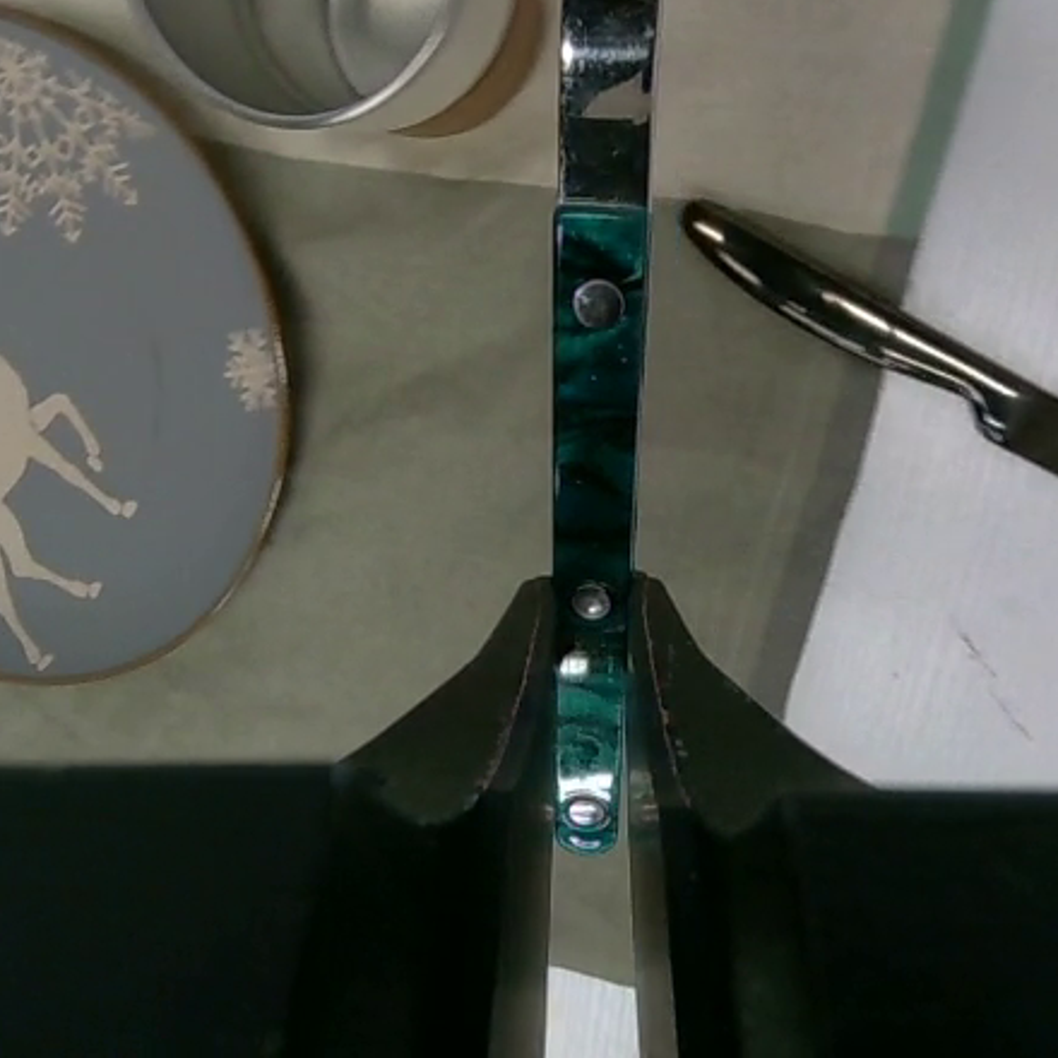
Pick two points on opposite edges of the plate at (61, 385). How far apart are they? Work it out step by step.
True size ≈ 20.6 cm
Edges: (58, 30), (58, 681)
Apparent size = 681 - 30 = 651 px
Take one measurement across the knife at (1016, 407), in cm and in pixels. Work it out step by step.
True size ≈ 1.9 cm
Edges: (997, 444), (1030, 383)
Apparent size = √((1030 - 997)² + (444 - 383)²) = 69 px
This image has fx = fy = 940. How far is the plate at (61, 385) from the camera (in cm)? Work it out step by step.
Depth = focal length × true size / apparent size = 940 × 20.6 / 651 = 29.7 cm
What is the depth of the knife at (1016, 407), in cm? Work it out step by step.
Depth = focal length × true size / apparent size = 940 × 1.9 / 69 = 25.9 cm
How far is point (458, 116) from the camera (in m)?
0.24
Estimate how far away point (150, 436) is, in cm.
29.8
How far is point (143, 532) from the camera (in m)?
0.30
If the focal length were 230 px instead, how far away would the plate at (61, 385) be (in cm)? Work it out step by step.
Depth = focal length × true size / apparent size = 230 × 20.6 / 651 = 7.3 cm
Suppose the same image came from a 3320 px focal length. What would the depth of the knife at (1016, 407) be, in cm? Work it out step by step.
Depth = focal length × true size / apparent size = 3320 × 1.9 / 69 = 91.4 cm
